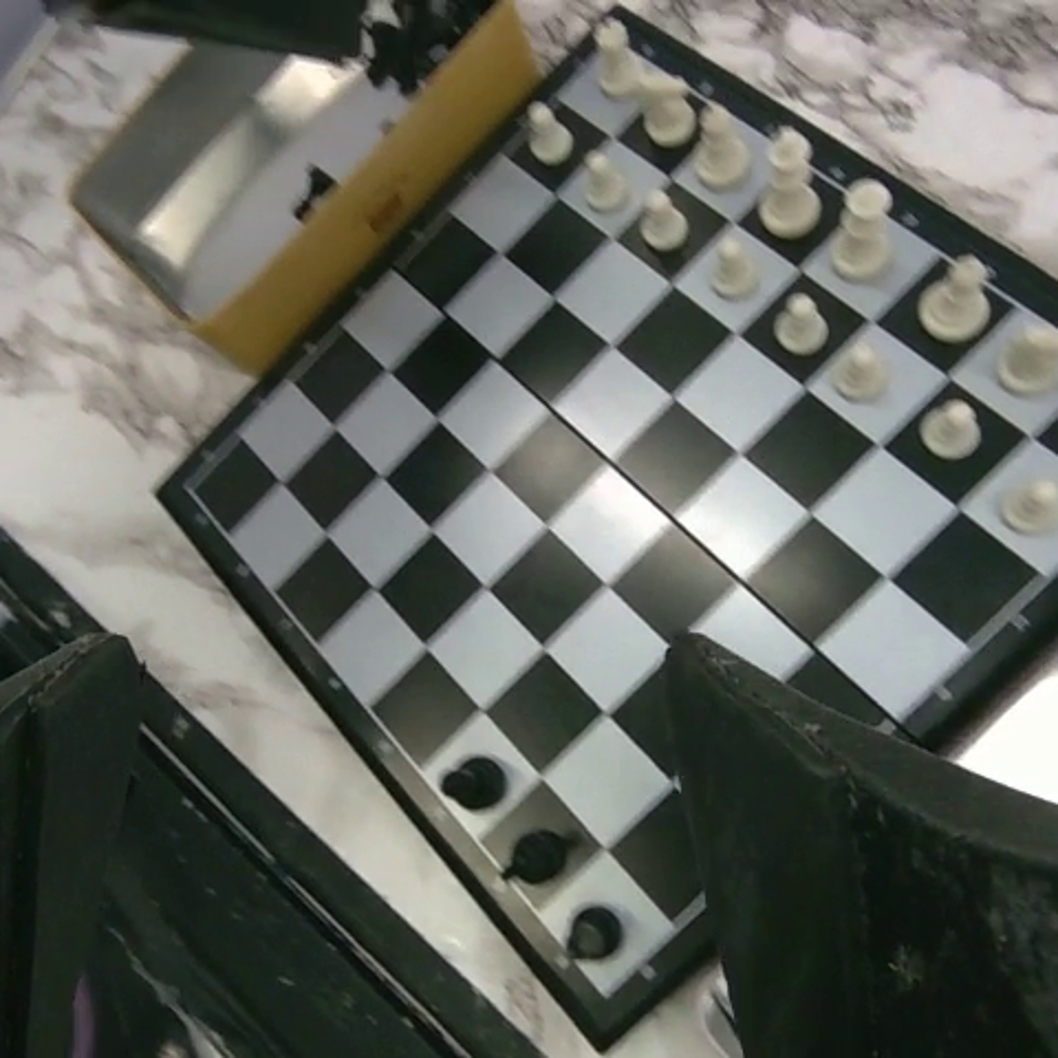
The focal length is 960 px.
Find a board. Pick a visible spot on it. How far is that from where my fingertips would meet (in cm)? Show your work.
Where the fingertips would meet: pixel (396, 656), depth ~ 14.9 cm
Board: pixel (538, 474), depth ~ 35.5 cm
Forward = object depth - fingertip depth = 35.5 - 14.9 = 20.6 cm
Right of the fingertips ~ 4.5 cm
Down from the fingertips ~ -4.1 cm
Distance = sqrt(forward**2 + right**2 + down**2) = sqrt(20.6**2 + 4.5**2 + (-4.1)**2) = 21.5 cm
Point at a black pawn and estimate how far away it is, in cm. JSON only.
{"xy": [598, 935], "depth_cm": 30.6}
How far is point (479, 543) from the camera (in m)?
0.357
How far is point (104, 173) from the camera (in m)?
0.438
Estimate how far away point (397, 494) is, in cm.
37.3
